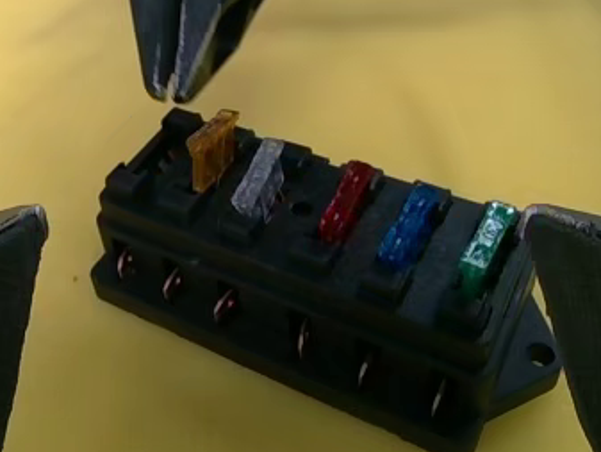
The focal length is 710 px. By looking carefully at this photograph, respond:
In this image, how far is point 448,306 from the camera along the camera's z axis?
0.134m

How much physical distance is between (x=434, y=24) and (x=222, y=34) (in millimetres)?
133

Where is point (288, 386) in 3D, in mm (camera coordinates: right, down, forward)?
(-3, 36, 163)

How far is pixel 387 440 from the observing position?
154 millimetres

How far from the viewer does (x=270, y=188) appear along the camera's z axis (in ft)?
0.501

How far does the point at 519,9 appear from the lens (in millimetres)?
256

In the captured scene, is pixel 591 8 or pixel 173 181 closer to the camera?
pixel 173 181

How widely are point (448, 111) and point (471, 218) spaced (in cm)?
7.7

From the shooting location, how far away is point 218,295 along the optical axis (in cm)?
15.9

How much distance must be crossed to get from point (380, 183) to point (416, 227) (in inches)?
0.67

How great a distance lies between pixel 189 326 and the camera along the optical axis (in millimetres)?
165

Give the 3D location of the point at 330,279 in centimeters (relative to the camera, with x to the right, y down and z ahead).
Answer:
(0.5, 1.0, 14.2)

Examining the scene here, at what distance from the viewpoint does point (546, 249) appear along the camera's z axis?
10.1cm

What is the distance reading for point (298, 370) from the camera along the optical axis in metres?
0.155

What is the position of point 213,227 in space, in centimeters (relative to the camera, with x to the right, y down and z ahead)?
(-1.9, 0.0, 15.1)

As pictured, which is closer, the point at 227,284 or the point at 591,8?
the point at 227,284

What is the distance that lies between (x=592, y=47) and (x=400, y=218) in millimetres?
132

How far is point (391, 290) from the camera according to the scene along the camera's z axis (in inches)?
5.36

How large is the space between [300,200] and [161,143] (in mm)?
36

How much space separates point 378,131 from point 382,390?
89mm
